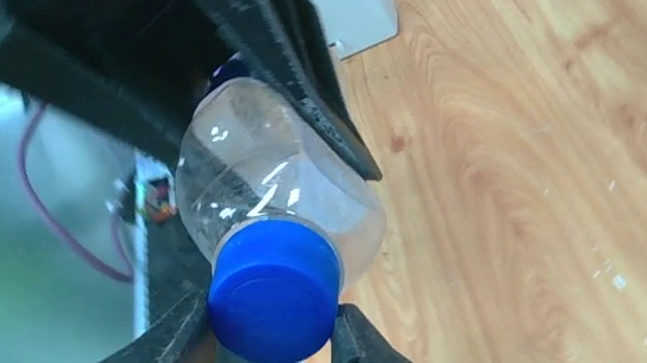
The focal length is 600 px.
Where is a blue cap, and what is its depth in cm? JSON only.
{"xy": [272, 302], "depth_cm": 12.9}
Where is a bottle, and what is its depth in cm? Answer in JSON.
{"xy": [280, 209], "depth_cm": 15.2}
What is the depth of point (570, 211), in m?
0.391
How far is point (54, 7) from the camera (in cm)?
17.2
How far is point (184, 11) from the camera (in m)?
0.200
